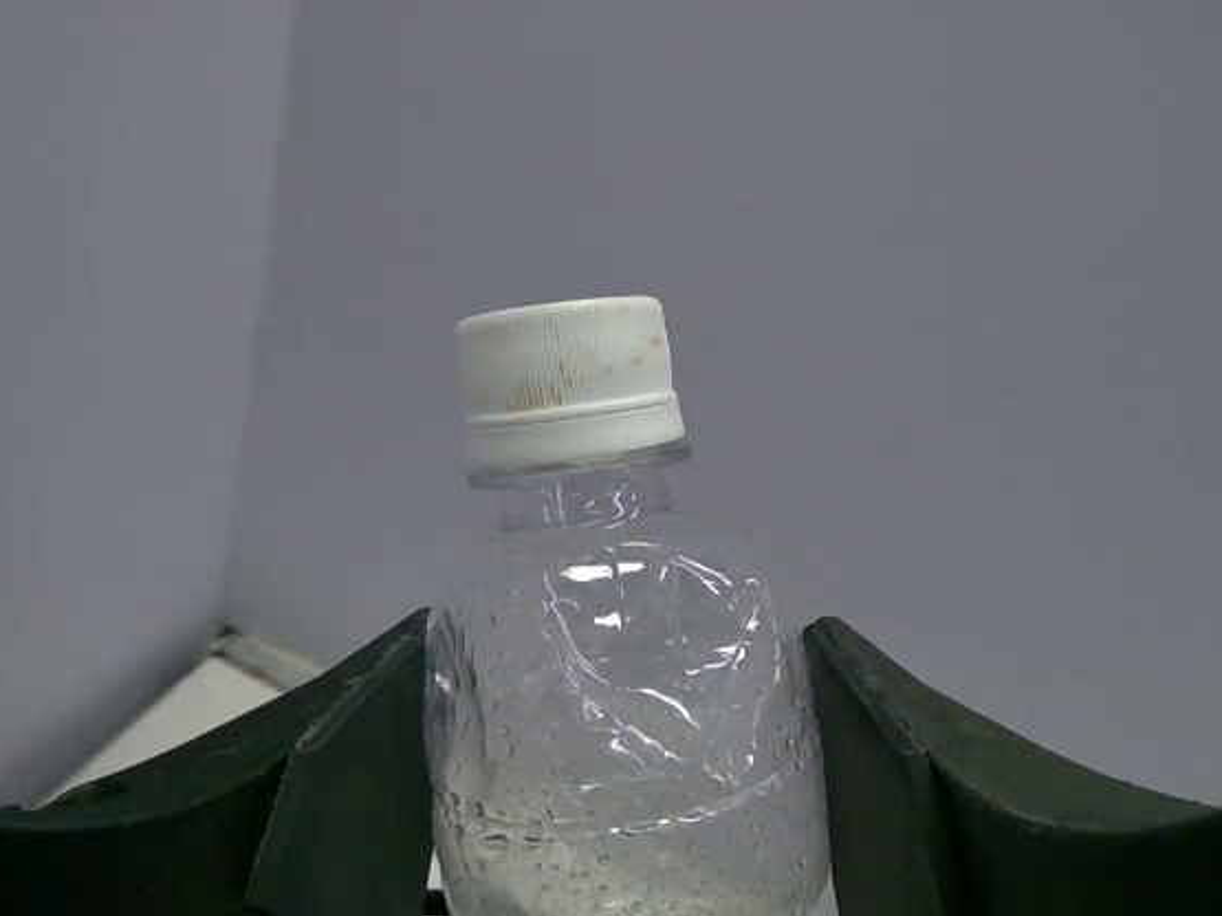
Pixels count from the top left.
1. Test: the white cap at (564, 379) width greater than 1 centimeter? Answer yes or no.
Yes.
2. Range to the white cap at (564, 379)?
0.108 meters or so.
